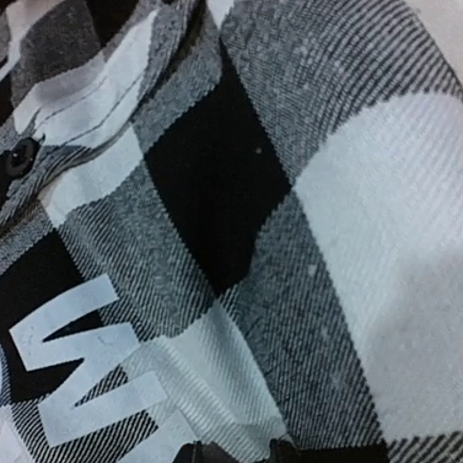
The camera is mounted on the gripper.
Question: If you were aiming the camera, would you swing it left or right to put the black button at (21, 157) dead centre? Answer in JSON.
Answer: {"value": "left"}

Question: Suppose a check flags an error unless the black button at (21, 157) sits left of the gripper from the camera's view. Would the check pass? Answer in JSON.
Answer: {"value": "yes"}

